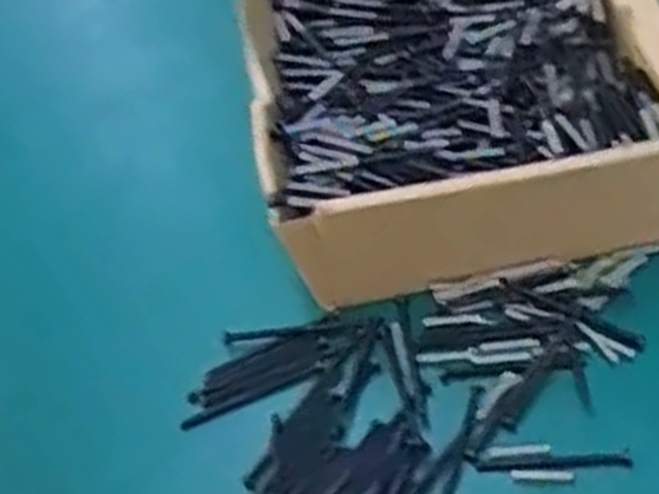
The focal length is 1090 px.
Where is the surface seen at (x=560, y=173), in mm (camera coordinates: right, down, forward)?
(92, -30, 427)

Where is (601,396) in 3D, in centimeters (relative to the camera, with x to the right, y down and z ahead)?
(11.2, 6.2, 43.6)

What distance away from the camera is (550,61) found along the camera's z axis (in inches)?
20.62

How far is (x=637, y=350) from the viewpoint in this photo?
0.446 metres

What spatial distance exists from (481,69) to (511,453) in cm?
19.8

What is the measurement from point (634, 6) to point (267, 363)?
22.9 cm

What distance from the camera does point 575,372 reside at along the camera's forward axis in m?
0.445

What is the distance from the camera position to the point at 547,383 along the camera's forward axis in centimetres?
44.5

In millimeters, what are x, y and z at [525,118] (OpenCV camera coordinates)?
(91, -60, 500)

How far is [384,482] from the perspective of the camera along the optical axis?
0.428 m

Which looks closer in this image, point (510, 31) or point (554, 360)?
point (554, 360)

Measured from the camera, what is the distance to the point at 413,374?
1.500 feet

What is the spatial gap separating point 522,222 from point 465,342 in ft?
0.186

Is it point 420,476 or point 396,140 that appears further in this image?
point 396,140

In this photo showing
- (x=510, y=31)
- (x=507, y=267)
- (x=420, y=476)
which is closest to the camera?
(x=420, y=476)

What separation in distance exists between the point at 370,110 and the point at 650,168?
134 mm

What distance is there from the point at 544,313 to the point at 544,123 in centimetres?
9.3

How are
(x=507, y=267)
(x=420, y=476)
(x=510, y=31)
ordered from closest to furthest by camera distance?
(x=420, y=476) < (x=507, y=267) < (x=510, y=31)

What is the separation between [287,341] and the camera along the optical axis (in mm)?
473

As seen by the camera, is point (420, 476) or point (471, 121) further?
point (471, 121)

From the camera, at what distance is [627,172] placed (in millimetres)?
433

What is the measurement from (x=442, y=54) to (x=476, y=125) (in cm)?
6.1

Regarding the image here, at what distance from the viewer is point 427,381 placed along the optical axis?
1.490ft
